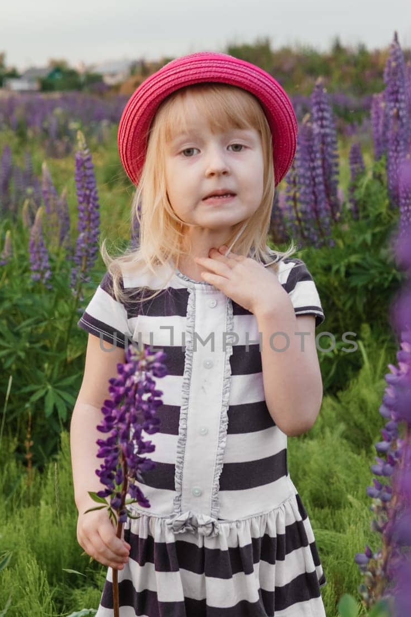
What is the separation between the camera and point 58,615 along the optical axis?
243 centimetres

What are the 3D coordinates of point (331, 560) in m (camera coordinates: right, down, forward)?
(0.40, 0.80, 2.58)

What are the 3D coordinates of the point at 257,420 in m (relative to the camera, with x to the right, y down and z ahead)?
(0.12, 0.25, 1.84)

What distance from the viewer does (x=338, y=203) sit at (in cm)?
468

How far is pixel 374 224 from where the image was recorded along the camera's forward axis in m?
4.53

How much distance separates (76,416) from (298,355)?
55 centimetres

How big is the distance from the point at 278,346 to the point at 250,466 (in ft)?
0.93

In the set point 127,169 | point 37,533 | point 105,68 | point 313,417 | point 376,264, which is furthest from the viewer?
point 105,68

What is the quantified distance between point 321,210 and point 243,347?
2.81 metres

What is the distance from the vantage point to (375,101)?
5.08 metres

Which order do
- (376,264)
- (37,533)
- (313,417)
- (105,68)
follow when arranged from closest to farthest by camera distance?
(313,417), (37,533), (376,264), (105,68)

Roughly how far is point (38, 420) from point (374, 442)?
1.48m

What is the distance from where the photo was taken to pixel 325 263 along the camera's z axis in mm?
4271

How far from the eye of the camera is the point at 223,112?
1839 mm

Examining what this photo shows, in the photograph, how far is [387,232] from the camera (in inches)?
173

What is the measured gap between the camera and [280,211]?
467 cm

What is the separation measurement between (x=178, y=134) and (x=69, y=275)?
2265 mm

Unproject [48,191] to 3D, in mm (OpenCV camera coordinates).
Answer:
(-912, -680, 4842)

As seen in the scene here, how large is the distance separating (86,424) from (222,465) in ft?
1.10

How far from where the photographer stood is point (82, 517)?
171 cm

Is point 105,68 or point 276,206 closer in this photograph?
point 276,206

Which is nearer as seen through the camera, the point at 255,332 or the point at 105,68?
the point at 255,332
